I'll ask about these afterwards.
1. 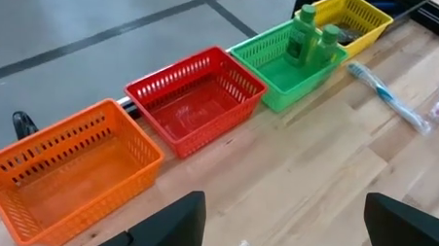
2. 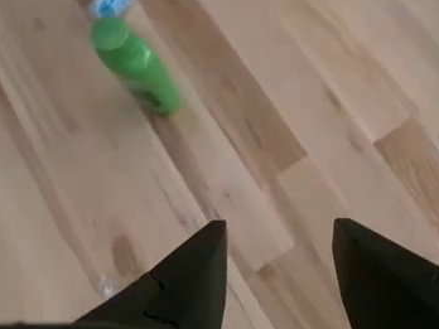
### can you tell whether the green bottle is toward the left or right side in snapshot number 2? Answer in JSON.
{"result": "left"}

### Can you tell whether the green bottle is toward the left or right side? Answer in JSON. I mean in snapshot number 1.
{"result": "right"}

